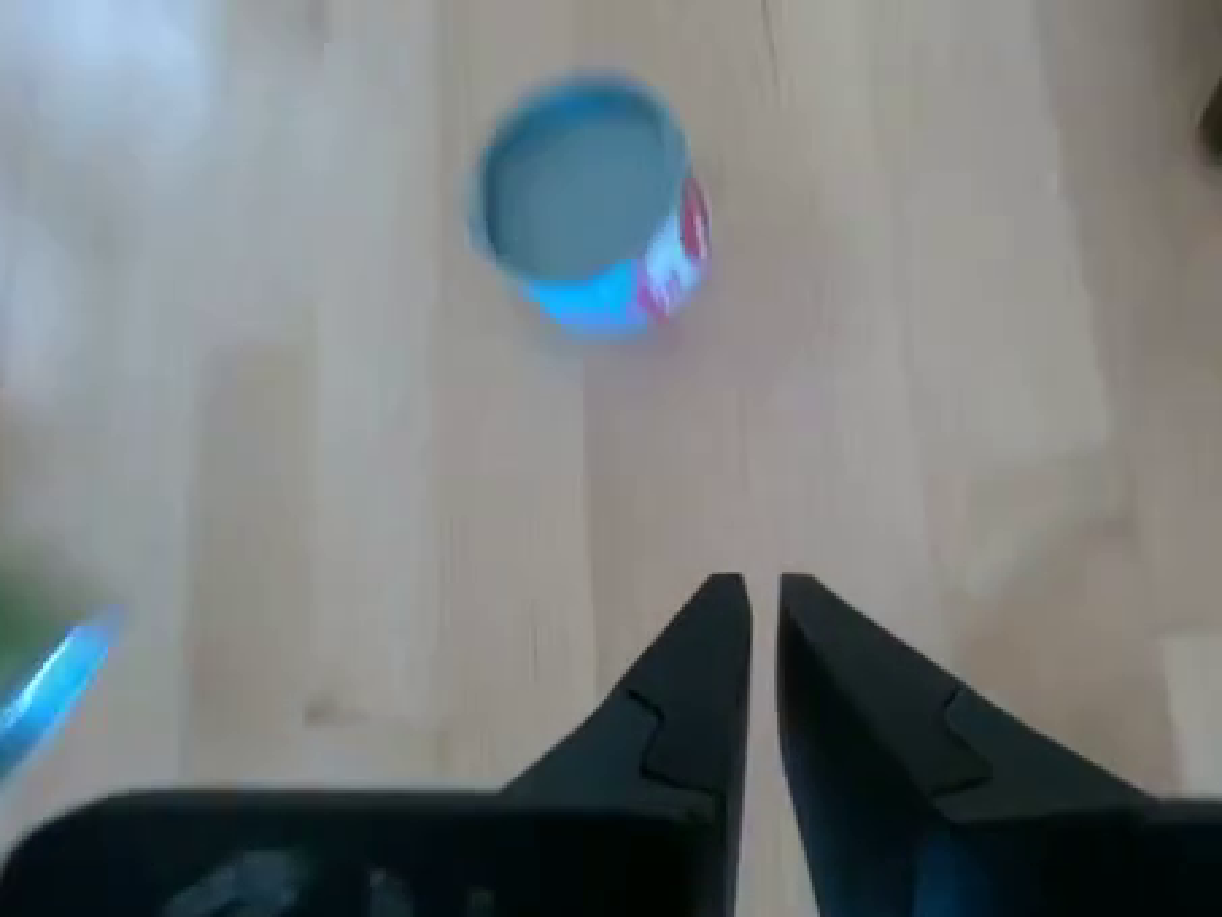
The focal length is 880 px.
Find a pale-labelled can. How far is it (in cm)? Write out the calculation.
Location: (589, 198)
Endpoints: (510, 117), (692, 292)
Size in pixels = sqrt((692 - 510)^2 + (292 - 117)^2) = 252 px
Real size: about 7.5 cm
Distance = focal length * real size / size in pixels = 880 * 7.5 / 252 = 26.2 cm
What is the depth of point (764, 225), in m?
0.258
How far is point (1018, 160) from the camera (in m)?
0.239
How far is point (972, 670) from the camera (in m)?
0.215
